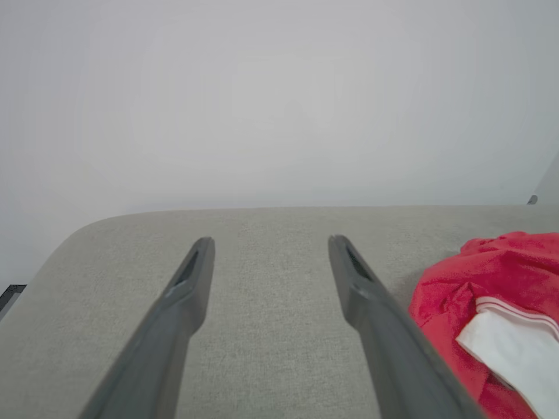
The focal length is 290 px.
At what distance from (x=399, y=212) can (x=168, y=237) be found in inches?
13.99

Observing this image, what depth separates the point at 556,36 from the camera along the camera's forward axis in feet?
1.703

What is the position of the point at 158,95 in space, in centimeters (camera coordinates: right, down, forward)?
(-21.1, -20.0, 48.5)

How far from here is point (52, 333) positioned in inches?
11.04

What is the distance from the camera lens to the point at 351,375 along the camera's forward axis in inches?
9.80

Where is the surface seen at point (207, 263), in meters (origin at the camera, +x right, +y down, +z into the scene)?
(-0.023, 0.017, 0.090)

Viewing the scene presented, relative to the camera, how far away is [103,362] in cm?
25.5

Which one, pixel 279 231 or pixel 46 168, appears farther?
pixel 46 168

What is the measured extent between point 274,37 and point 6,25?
41.8 cm

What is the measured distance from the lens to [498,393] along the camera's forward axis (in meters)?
0.207

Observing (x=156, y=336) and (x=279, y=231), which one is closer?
(x=156, y=336)

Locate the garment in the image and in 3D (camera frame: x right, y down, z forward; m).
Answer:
[531,291], at (0.224, 0.073, 0.251)

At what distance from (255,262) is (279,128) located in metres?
0.293

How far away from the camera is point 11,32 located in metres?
0.403

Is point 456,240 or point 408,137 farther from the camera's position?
point 408,137

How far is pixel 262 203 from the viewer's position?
639 mm

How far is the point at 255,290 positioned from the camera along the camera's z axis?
1.055 ft

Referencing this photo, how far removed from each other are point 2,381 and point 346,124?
1.947 feet
